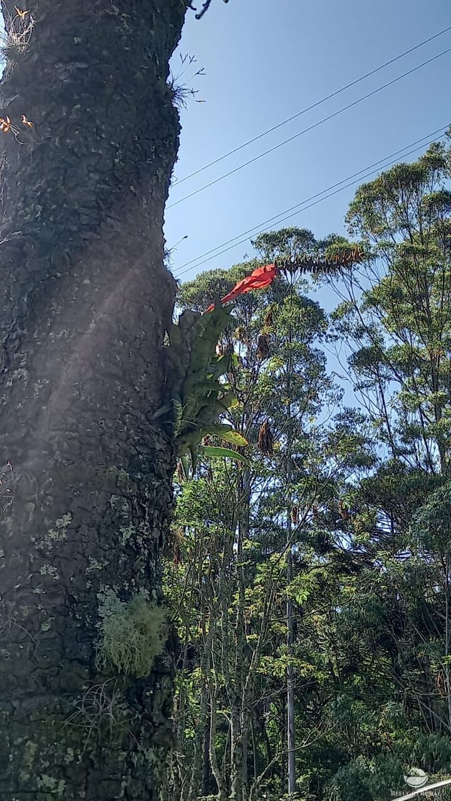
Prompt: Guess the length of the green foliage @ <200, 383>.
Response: 1.4 feet

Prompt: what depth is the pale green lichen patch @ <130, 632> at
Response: 7.5 feet

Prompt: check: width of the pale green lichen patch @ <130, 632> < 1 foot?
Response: yes

